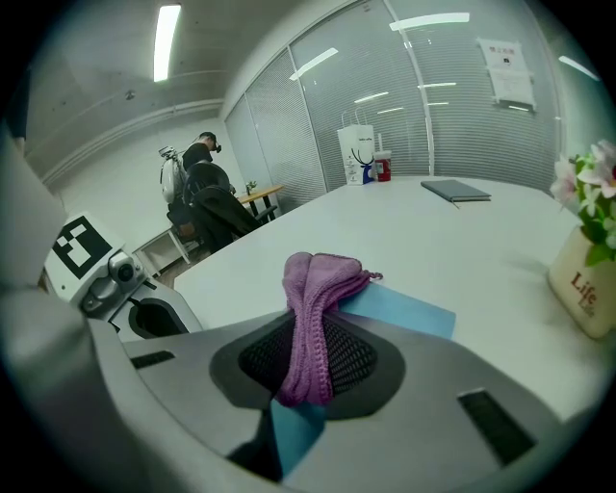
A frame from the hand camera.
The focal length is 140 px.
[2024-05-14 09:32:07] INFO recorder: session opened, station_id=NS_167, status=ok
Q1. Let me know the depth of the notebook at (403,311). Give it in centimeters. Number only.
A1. 11.2

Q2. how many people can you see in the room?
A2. There is one person in view.

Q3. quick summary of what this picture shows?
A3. A fisheye view of a gripper holding a purple cloth over a white table, with a bag, a notebook and a flower pot on it and a person in the office behind.

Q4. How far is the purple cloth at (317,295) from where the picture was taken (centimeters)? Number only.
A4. 10.4

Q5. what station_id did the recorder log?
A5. The logged station_id is NS_167.

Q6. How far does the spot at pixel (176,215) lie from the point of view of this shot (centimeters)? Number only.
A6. 215.5

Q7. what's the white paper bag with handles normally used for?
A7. It's normally used for carrying shopping or gifts.

